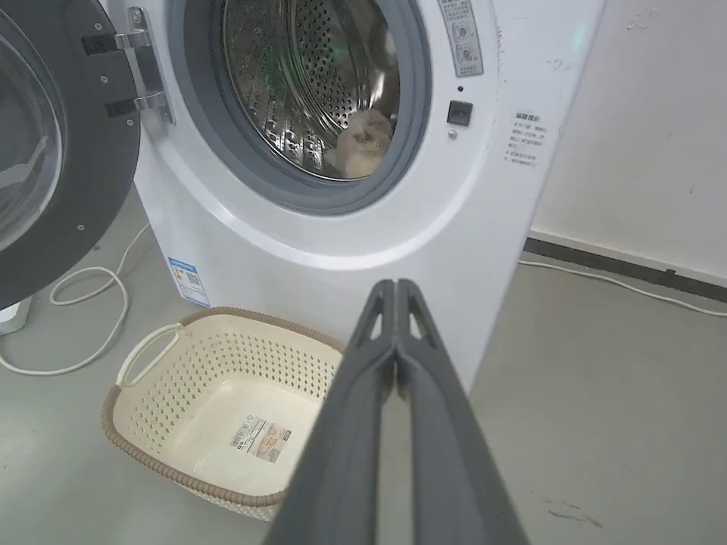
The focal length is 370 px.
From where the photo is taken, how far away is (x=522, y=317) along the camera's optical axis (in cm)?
79.8

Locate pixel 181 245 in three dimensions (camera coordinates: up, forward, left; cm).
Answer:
(4.8, 67.3, 32.1)

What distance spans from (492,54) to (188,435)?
25.70 inches

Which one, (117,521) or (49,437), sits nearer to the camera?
(117,521)

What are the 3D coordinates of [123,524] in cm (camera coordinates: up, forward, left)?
(-34.1, 50.4, 32.3)

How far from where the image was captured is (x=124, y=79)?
465 mm

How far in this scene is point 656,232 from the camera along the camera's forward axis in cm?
80.5

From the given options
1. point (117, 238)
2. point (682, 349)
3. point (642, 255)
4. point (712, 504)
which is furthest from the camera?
point (117, 238)

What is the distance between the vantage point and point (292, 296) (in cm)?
61.7

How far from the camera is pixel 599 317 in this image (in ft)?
2.607

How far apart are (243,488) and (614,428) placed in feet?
1.980

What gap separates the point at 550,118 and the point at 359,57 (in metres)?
0.538

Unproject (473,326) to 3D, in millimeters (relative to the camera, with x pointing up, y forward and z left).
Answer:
(-72, 489, -148)

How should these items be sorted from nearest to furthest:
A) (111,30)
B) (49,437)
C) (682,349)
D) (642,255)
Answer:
(111,30) < (49,437) < (682,349) < (642,255)

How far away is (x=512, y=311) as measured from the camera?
31.90 inches

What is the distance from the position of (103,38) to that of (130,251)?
0.650 m

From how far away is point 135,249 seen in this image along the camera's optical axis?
0.981 meters

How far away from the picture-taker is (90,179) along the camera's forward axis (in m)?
0.478

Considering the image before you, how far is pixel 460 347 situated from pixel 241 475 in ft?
1.204

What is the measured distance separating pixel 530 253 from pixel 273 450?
30.46 inches

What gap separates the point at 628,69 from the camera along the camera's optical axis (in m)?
0.666

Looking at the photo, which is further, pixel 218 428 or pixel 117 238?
pixel 117 238

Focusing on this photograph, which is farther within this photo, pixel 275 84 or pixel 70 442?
pixel 275 84
